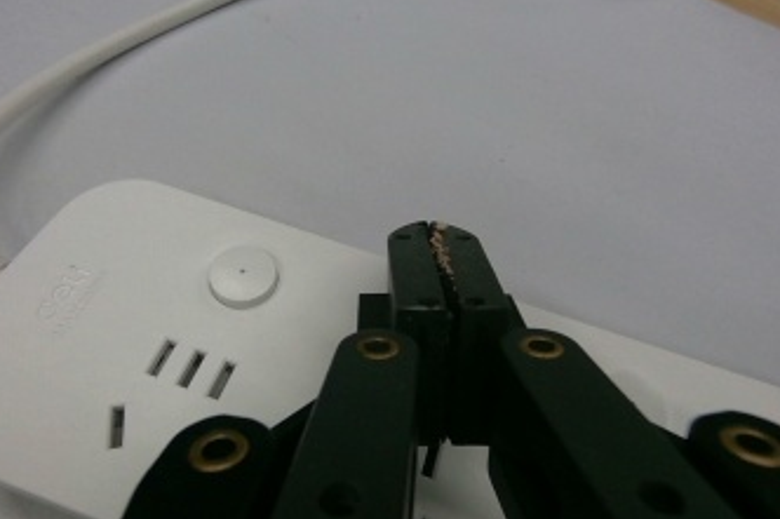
**Question:** Set the gripper width for the round button: how wide is it (inches)?
**Answer:** 0.6 inches

**Question:** How far is the white power strip from me, looking through this camera?
[1] 3.8 inches
[2] 19.6 inches
[3] 6.6 inches
[4] 11.3 inches
**Answer:** 1

